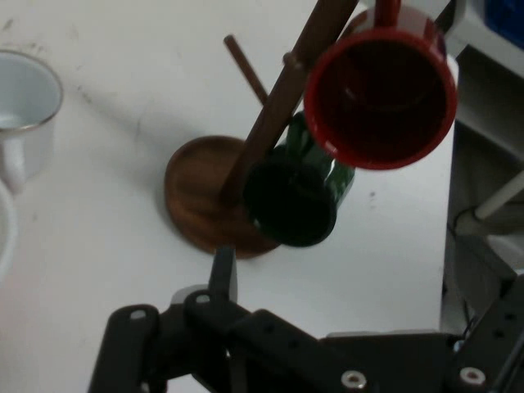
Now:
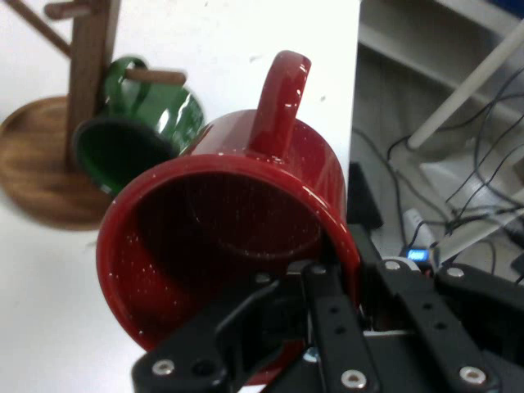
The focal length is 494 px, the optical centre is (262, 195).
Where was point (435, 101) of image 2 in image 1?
[503, 174]
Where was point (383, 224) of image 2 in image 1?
[447, 291]
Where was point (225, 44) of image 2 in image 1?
hidden
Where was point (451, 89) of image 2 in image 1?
[520, 165]
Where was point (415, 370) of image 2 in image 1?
on the gripper
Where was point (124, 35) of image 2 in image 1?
hidden
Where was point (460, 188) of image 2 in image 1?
out of view
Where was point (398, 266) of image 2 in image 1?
on the gripper
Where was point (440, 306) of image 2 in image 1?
on the gripper
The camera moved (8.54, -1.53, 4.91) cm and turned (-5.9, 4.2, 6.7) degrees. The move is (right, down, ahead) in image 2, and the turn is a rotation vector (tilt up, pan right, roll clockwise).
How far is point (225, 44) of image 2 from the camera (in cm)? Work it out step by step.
In image 1: hidden, so can't triangulate
Depth by eye ≈ 59.9 cm
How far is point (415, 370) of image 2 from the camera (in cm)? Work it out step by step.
In image 1: it moves with the camera, so can't triangulate
Depth by eye ≈ 10.4 cm
